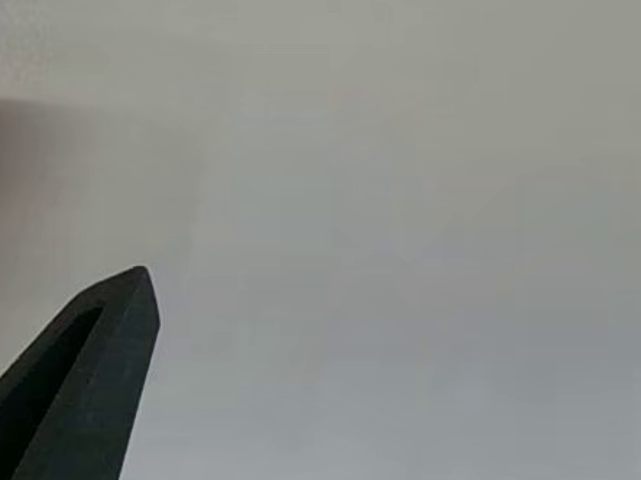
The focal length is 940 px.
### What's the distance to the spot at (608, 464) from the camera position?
29.7 cm.

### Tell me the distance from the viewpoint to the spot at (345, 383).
32.8 cm.

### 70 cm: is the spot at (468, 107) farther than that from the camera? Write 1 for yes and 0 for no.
0

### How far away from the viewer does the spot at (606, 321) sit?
34.9 cm.

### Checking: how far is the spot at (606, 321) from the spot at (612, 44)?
22.5 cm.

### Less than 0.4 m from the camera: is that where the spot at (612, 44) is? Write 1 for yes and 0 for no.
0

